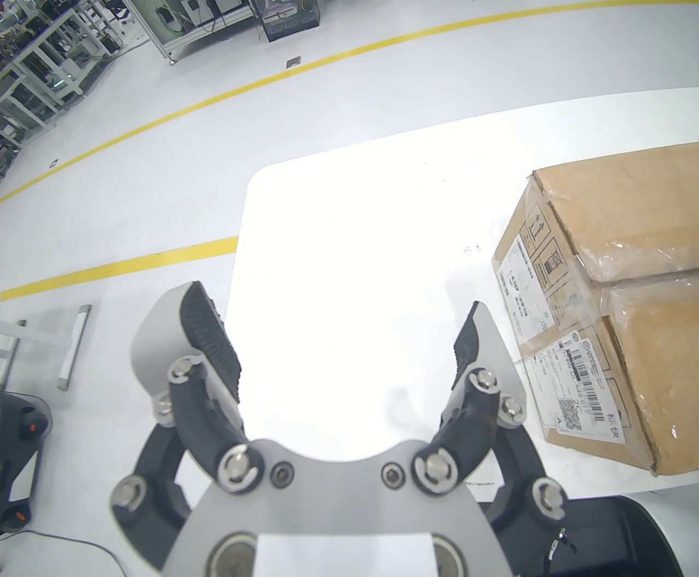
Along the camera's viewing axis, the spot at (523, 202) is 25.0 centimetres out.
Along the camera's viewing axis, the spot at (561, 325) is 22.0 centimetres out.
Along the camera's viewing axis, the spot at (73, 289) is 154.1 centimetres out.
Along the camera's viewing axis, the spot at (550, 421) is 26.4 centimetres out.
